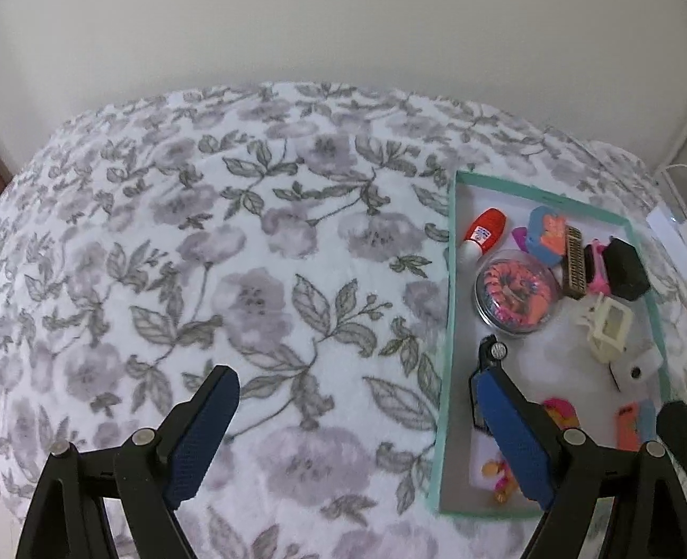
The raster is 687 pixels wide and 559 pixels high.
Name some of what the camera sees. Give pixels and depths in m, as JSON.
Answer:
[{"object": "floral blanket", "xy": [199, 246], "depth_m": 0.284}]

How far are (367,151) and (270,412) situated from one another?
0.909 feet

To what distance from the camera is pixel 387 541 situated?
0.529 feet

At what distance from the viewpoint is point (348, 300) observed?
25.5 cm

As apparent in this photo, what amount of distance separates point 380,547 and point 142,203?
15.51 inches

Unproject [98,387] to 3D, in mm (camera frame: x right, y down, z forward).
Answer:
(-213, 92, 212)

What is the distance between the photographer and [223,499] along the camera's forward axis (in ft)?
0.58

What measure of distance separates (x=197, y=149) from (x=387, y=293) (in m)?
0.30

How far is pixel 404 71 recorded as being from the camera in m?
0.42

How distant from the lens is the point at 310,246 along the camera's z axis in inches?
11.09

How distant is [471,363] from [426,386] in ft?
0.13

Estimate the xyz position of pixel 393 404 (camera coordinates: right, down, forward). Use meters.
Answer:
(0.034, 0.087, 0.212)

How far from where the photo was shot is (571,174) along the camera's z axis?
0.34 metres

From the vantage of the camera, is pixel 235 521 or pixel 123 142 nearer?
pixel 235 521

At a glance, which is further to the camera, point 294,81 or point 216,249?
point 294,81

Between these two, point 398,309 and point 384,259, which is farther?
point 384,259

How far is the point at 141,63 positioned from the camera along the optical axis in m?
0.44

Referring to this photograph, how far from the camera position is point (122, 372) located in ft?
0.72
